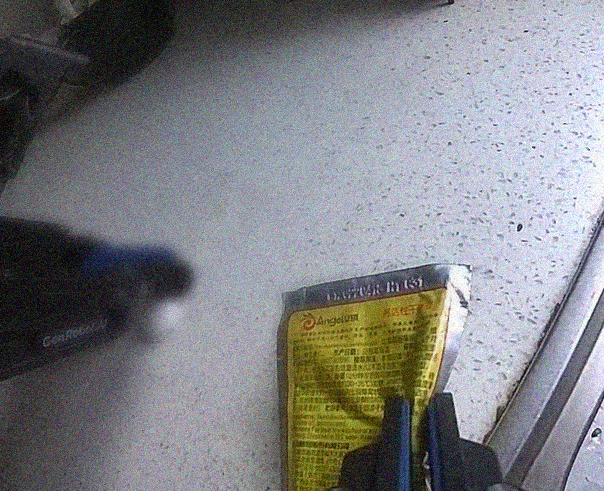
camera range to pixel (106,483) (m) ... 0.212
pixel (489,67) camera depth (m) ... 0.233
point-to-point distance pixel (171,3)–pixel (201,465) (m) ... 0.468
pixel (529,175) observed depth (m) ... 0.192
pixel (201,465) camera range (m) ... 0.194
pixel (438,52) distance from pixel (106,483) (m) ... 0.317
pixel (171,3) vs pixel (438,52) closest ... pixel (438,52)
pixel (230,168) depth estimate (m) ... 0.272
